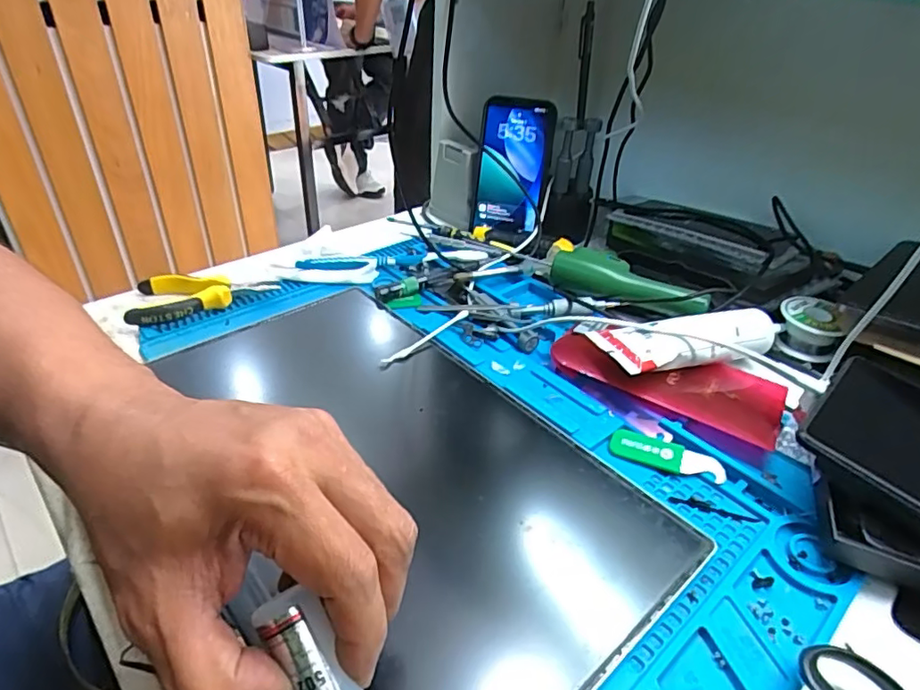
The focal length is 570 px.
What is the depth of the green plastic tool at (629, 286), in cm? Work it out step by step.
Edge pixels: (550, 263), (710, 300)
Real size across the view ≈ 14.2 cm
Size in pixels = √((710 − 550)² + (300 − 263)²) = 164 px
Depth = focal length × real size / size in pixels = 570 × 14.2 / 164 = 49.4 cm
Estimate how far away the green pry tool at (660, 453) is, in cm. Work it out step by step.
Edge pixels: (609, 439), (726, 474)
Real size across the view ≈ 7.9 cm
Size in pixels = √((726 − 609)² + (474 − 439)²) = 122 px
Depth = focal length × real size / size in pixels = 570 × 7.9 / 122 = 36.9 cm
